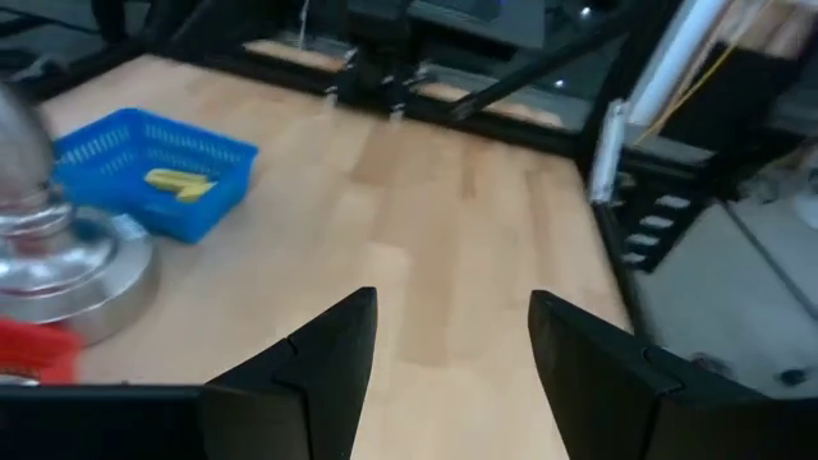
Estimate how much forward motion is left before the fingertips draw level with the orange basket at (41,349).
0.111 m.
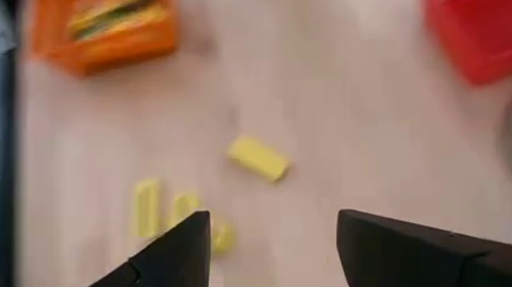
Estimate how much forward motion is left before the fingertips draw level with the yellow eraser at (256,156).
0.236 m.
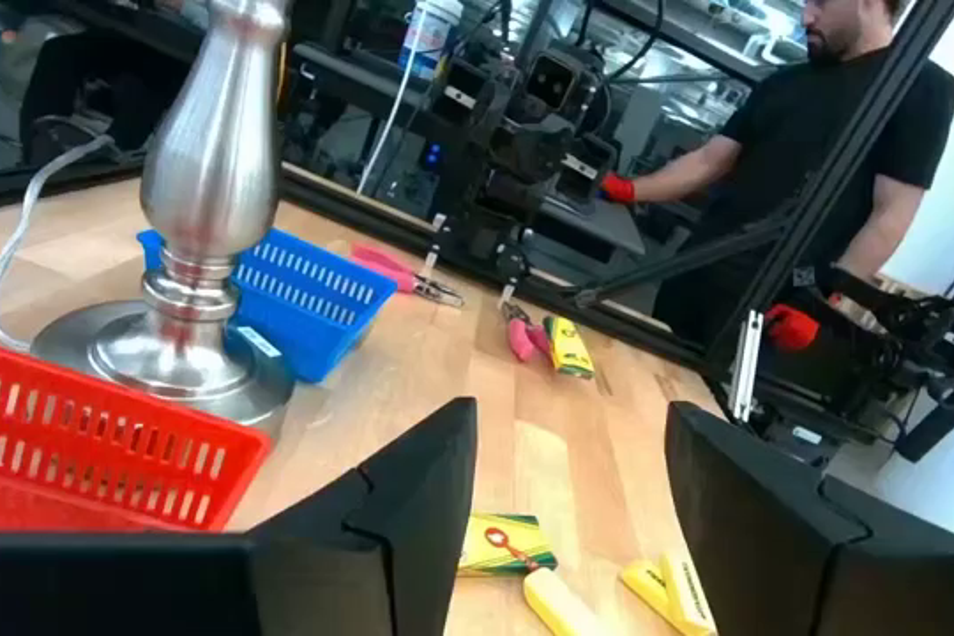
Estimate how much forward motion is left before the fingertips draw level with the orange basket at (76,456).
0.113 m.
